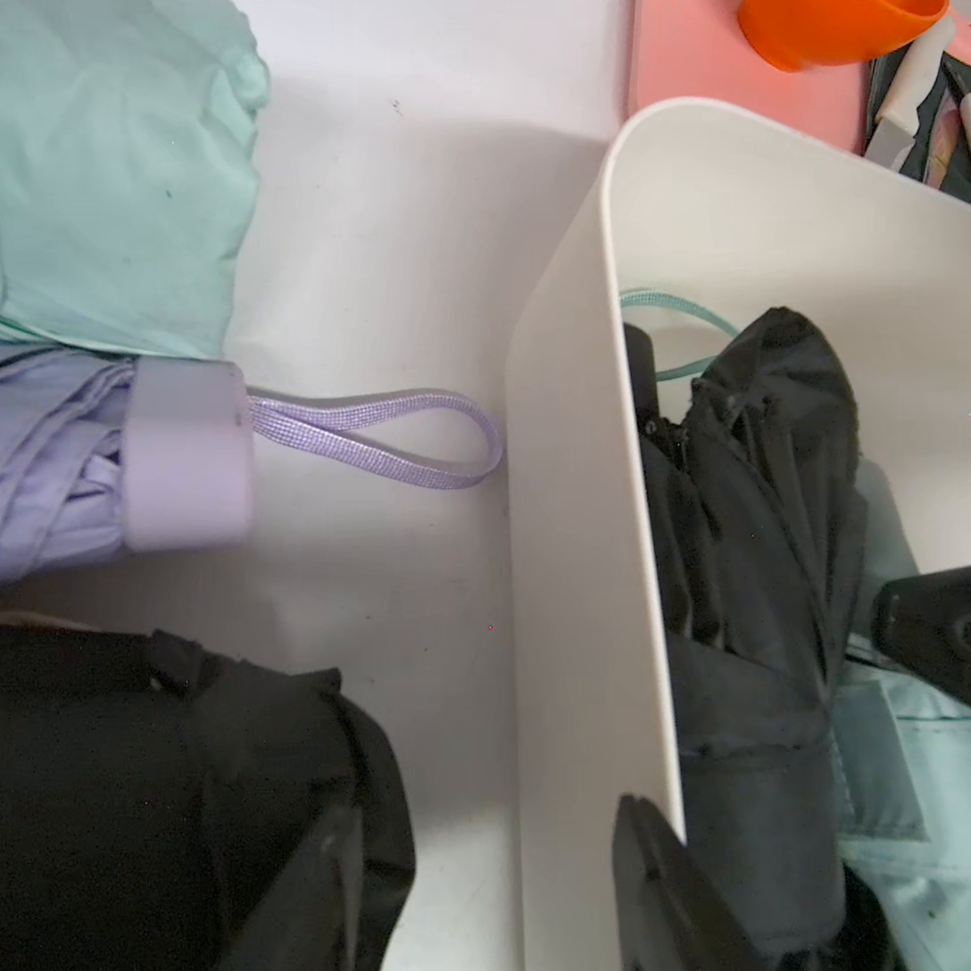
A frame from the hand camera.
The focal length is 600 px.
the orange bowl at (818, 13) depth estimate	28.0cm.
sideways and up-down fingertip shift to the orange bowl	15.4cm right, 14.6cm up.
